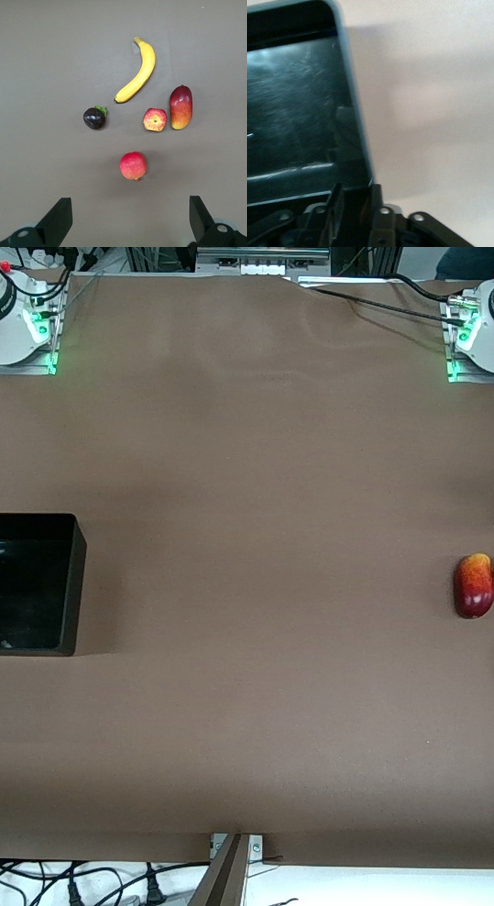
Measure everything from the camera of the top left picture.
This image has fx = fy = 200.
The apple at (x=155, y=120) measures 2.4 inches across.
The banana at (x=140, y=73) lies at roughly 21.5 inches from the camera.
The apple at (x=155, y=120) appears at a camera distance of 20.9 inches.
